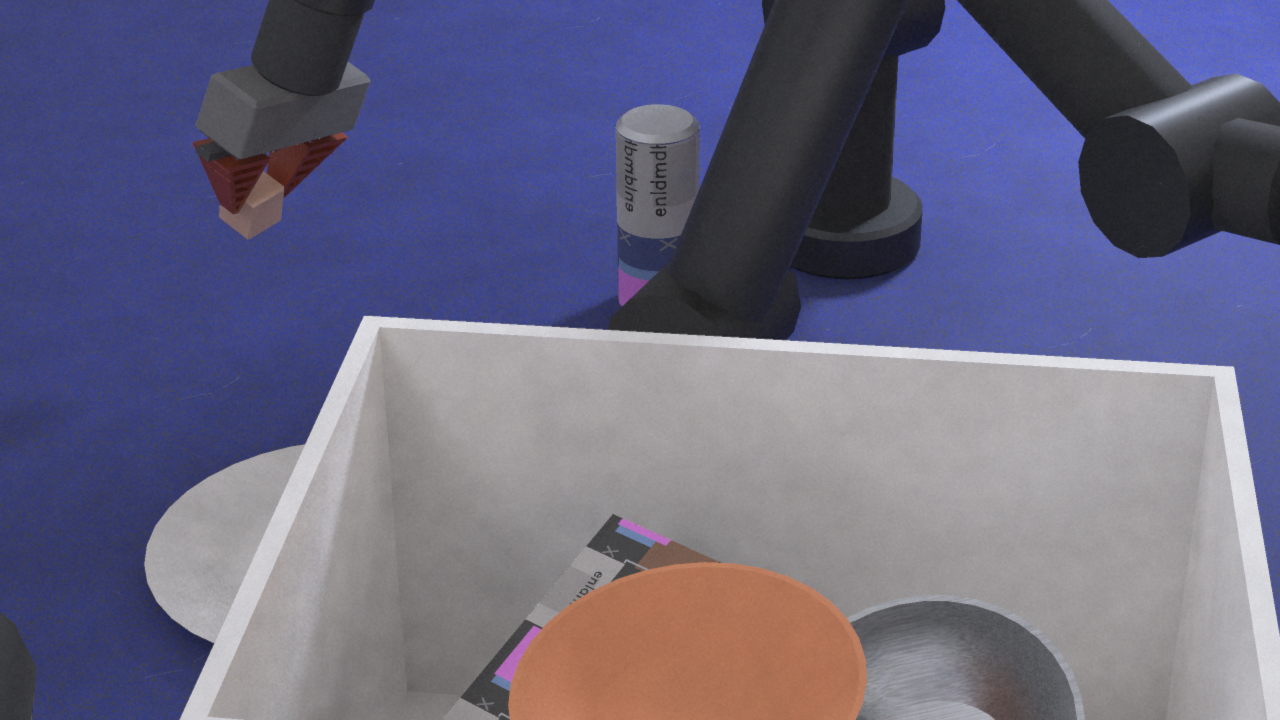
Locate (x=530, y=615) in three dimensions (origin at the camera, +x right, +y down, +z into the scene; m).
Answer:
(-0.049, 0.114, 1.043)

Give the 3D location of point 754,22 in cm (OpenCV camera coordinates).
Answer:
(9.5, -28.1, 194.4)

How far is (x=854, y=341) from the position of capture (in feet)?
4.918

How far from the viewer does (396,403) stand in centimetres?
110.6

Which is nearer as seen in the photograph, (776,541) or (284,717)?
(284,717)

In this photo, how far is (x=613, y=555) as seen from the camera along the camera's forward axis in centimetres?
105.8

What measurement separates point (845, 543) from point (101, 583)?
0.431 metres

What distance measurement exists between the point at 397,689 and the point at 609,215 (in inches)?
21.91

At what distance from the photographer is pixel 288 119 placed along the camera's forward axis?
1390 millimetres

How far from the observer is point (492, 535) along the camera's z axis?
1139 mm

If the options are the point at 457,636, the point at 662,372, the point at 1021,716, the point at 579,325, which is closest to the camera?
the point at 1021,716

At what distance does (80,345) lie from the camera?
150.3 centimetres

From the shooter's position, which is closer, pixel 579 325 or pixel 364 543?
pixel 364 543

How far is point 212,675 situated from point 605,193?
85.7 cm

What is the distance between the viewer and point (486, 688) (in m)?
1.019

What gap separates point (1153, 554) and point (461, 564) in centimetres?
33.4

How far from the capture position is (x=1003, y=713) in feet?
3.141

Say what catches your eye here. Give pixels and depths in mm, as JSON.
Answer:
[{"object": "block", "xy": [257, 208], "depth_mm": 1432}]
